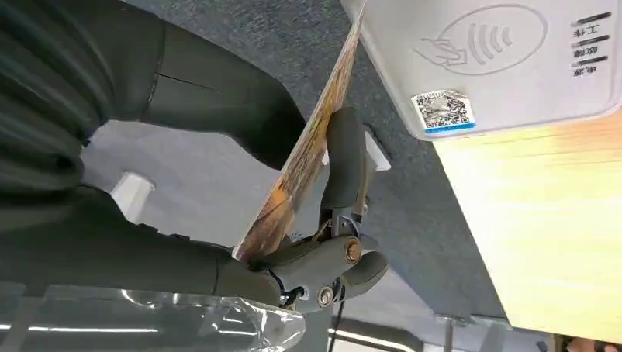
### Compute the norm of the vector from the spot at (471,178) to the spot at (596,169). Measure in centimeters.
6.7 centimeters

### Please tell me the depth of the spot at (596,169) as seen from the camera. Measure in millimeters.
189 millimeters

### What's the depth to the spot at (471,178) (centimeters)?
22.8 centimeters

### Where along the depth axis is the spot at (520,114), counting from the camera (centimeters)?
13.7 centimeters

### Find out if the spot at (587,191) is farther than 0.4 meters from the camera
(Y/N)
N

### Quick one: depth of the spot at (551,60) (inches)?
4.5 inches

